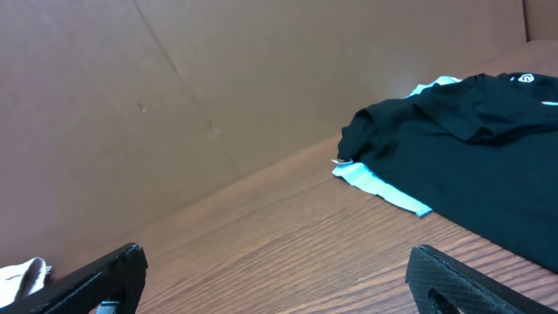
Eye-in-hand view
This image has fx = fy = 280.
[INFO] gripper lateral delta to the black fabric at column 458, row 142: right 0.23 metres
[INFO] fingertip plane to the black fabric at column 458, row 142: 0.27 metres
